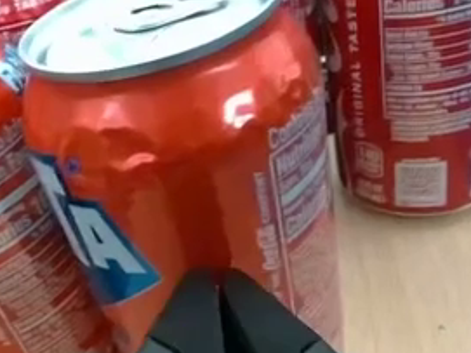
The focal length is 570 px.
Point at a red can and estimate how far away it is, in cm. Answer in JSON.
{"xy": [176, 126], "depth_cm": 10.0}
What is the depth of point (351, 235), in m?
0.218
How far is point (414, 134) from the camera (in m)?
0.188
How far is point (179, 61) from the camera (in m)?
0.098
